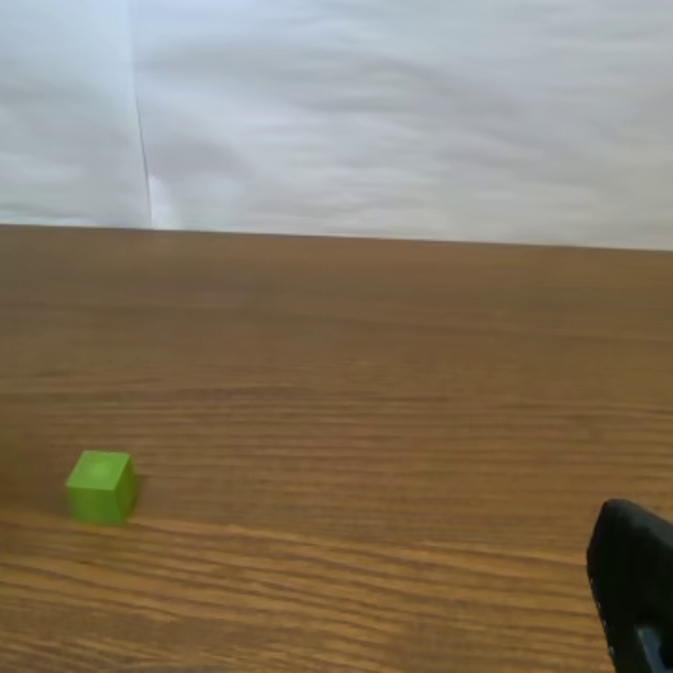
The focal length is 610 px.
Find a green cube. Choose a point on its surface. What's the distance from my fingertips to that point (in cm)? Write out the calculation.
Where the fingertips would meet: at (288, 531), depth ≈ 9.9 cm
Green cube: at (100, 485), depth ≈ 30.4 cm
Ahead = object depth - fingertip depth = 30.4 - 9.9 = 20.5 cm
Right of the fingertips ≈ -9.3 cm
Down from the fingertips ≈ 4.0 cm
Total distance = sqrt(ahead^2 + right^2 + down^2) = sqrt(20.5^2 + (-9.3)^2 + 4.0^2) = 22.9 cm
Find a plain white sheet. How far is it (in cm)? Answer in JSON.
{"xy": [619, 122], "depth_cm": 55.3}
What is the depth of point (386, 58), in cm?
54.6
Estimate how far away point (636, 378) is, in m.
0.424
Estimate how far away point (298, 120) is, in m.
0.585
